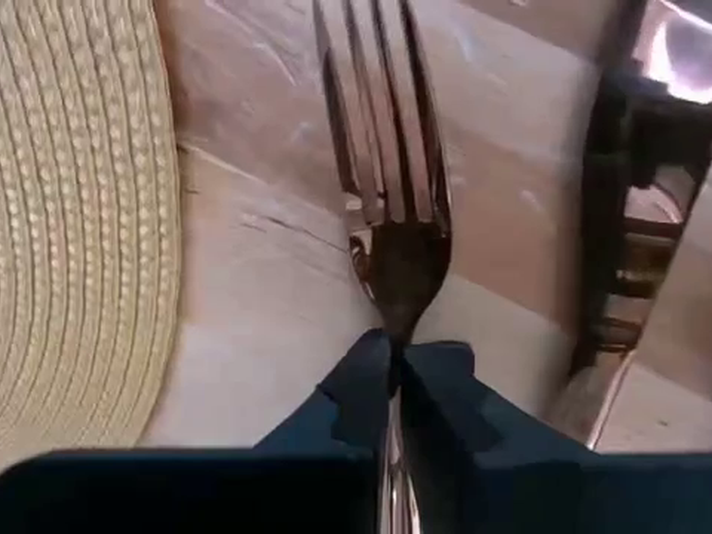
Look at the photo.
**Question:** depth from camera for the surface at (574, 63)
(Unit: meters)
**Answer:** 0.075 m

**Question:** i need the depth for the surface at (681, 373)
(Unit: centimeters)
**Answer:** 9.2 cm

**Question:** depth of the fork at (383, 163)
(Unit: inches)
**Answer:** 3.5 in

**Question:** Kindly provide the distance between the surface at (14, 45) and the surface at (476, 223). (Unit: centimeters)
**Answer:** 10.0 cm

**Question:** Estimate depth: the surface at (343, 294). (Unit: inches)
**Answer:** 4.1 in

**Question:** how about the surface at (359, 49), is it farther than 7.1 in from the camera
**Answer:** No

